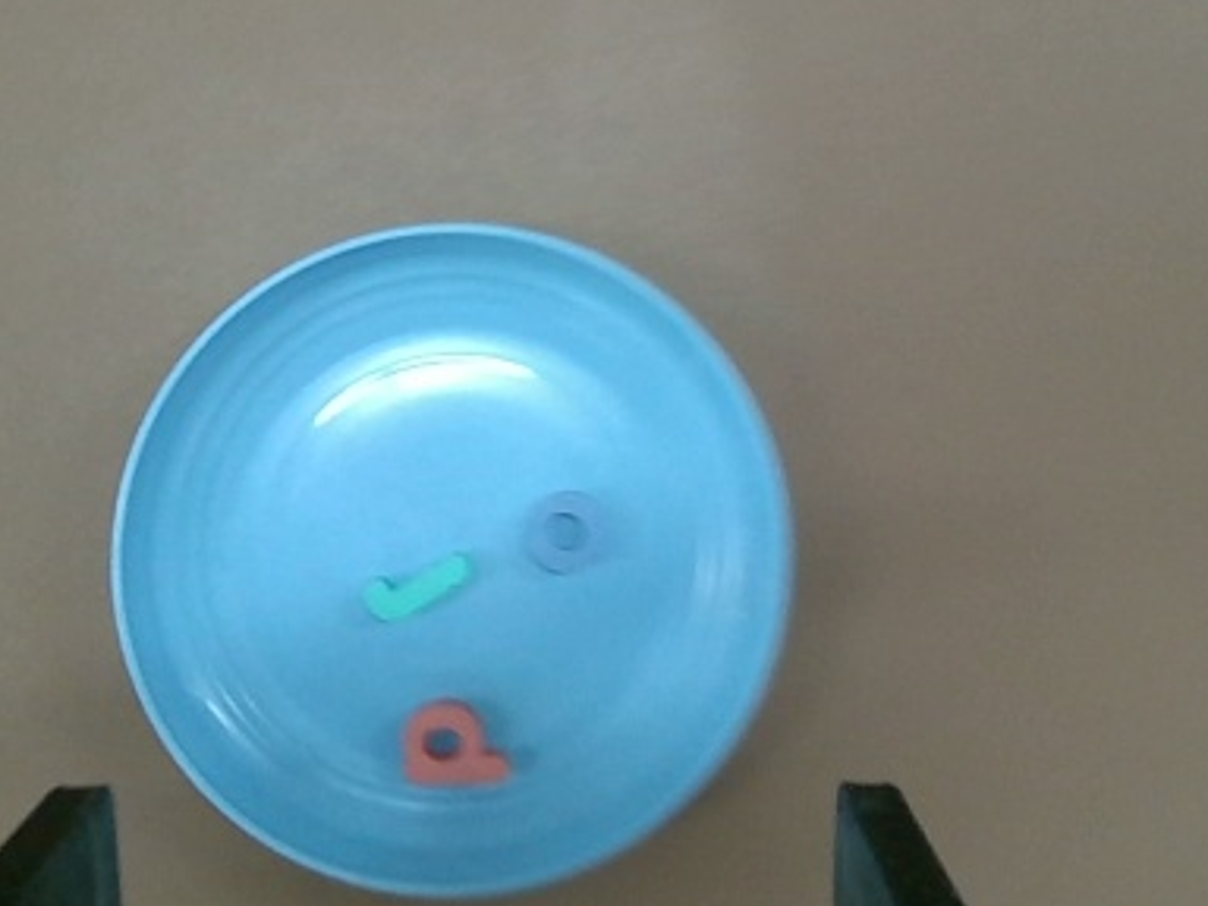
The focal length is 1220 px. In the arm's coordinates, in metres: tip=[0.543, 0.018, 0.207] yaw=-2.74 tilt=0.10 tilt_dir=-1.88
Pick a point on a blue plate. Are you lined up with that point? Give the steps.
Blue plate: at (218, 401)
Spot straight below the gripper: (481, 546)
Offset right in the picture ≈ -0.077 m
Offset up in the picture ≈ 0.047 m
Picture right, in the arm's axes = (cos(yaw), sin(yaw)) = (cos(-2.74), sin(-2.74)) = (-0.920, -0.391)
Picture up, in the arm's axes = (-sin(yaw), cos(yaw)) = (0.391, -0.920)
Move = offset right × picture right + offset up × picture up = -0.077 × (-0.920, -0.391) + 0.047 × (0.391, -0.920) = (0.089, -0.013) m
Target = tip + move = (0.543, 0.018) + (0.089, -0.013) = (0.632, 0.005) m
Distance to move = √(0.089² + (-0.013)²) = 0.090 m
Lined up (within 0.02 m)? 0.090 ≥ 0.02, so no
